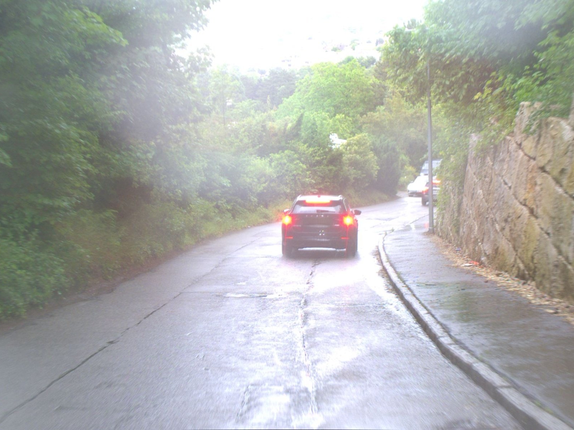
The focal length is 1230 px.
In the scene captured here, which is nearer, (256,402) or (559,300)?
(256,402)

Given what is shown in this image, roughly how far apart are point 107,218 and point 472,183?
9446mm

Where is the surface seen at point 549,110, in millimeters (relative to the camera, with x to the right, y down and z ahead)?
(3732, -1474, 17499)

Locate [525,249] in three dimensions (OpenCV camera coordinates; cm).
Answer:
(353, 51, 1820)

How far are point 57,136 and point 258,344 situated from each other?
6.16 meters

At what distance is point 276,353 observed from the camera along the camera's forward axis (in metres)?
11.9

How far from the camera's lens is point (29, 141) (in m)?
17.5

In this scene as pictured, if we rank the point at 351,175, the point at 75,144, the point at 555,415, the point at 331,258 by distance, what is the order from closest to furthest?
the point at 555,415 → the point at 75,144 → the point at 331,258 → the point at 351,175

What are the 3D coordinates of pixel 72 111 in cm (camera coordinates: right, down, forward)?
(-368, -177, 2106)

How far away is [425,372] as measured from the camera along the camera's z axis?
10.9 meters

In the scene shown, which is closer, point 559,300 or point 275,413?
point 275,413

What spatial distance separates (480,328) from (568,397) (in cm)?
441

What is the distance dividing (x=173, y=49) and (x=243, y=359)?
1633 cm

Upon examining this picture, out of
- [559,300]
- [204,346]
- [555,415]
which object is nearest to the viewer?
[555,415]

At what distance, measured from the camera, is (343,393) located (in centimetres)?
970

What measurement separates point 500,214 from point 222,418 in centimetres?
1401

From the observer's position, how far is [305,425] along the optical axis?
328 inches

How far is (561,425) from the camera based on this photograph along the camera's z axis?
7.46 metres

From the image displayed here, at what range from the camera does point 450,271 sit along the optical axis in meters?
21.3

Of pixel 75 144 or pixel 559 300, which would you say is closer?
pixel 559 300

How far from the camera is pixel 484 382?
10015 mm

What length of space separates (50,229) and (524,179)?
7298 mm

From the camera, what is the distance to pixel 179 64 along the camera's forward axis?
2717cm
